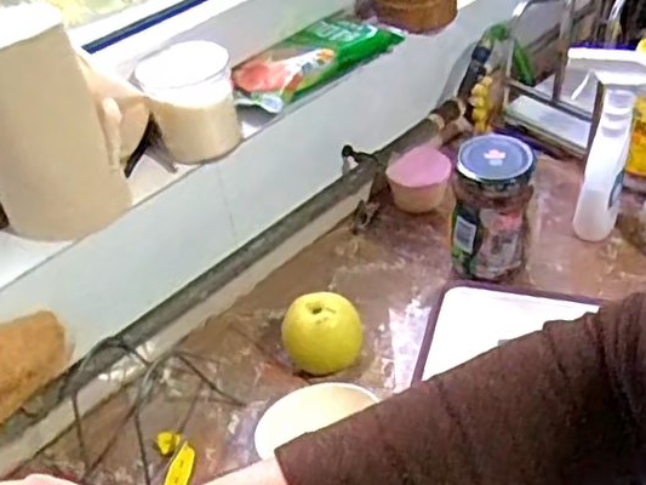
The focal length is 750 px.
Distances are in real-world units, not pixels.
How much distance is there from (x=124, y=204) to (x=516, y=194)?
1.225 ft

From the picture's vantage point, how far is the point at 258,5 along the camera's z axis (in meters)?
0.839

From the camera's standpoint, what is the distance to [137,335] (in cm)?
72.3

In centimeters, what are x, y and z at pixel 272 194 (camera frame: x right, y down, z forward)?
(-5.4, -5.2, 82.6)

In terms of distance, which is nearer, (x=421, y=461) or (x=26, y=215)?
(x=421, y=461)

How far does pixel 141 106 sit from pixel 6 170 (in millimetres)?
136

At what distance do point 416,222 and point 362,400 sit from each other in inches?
12.17

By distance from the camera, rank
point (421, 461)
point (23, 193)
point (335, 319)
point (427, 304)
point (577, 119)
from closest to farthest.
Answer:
point (421, 461) → point (23, 193) → point (335, 319) → point (427, 304) → point (577, 119)

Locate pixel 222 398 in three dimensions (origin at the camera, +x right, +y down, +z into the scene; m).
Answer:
(-0.098, 0.154, 0.746)

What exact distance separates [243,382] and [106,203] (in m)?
0.223

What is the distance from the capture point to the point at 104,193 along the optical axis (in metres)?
0.680

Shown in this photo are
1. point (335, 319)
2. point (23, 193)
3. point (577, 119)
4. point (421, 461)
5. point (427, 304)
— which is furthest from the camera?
point (577, 119)

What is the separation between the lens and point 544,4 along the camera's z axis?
0.975 m

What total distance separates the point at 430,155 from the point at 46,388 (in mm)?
527

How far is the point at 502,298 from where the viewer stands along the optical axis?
779mm

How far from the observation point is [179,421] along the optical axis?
75.0cm

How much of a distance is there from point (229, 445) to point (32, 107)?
1.110ft

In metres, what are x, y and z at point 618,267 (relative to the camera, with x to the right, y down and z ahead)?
(0.336, 0.028, 0.822)

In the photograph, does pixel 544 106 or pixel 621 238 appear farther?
pixel 544 106

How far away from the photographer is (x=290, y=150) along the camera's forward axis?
821mm

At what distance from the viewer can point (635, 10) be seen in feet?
2.998

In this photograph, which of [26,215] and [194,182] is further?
[194,182]

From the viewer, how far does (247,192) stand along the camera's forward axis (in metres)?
0.796
